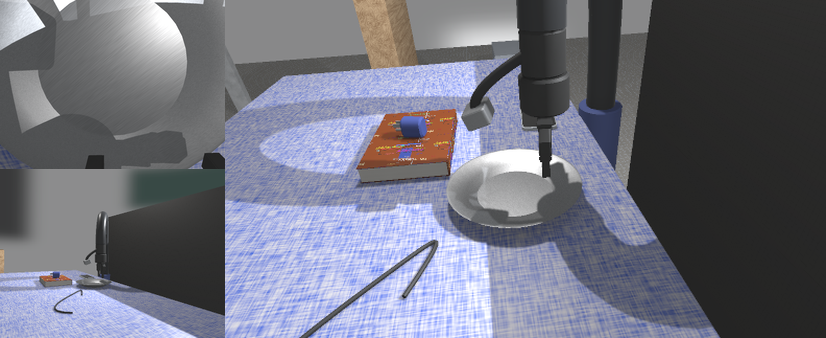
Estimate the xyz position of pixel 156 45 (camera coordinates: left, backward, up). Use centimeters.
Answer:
(-3.1, -11.2, 2.8)

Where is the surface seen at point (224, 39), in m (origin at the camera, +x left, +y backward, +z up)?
(-0.073, -0.103, 0.029)

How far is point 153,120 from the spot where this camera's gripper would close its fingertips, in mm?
38

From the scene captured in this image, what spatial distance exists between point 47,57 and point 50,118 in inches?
1.96

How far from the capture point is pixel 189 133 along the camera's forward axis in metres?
0.13

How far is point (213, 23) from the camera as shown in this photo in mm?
101

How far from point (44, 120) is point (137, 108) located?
77 mm

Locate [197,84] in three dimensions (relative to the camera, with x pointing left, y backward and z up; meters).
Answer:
(-0.065, -0.120, 0.000)

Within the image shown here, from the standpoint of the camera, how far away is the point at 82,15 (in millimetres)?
105

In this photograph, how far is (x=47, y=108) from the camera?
0.13 metres

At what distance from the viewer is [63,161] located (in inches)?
5.24

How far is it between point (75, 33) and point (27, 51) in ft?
0.12

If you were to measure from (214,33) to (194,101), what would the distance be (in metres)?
0.05

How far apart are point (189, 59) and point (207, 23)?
2.6 centimetres

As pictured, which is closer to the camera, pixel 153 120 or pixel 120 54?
pixel 120 54

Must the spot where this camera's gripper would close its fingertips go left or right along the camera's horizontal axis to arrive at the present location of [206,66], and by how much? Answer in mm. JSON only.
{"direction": "right", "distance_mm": 41}

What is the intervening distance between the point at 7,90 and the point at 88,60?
6.2cm

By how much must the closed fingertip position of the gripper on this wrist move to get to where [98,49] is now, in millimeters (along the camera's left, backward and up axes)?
(37, -10, 75)

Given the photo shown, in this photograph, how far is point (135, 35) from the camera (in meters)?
0.11

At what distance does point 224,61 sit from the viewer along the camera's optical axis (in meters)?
0.11

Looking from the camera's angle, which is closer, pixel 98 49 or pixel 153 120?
pixel 98 49

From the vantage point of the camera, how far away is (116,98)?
0.416 feet

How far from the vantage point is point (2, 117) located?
116 mm
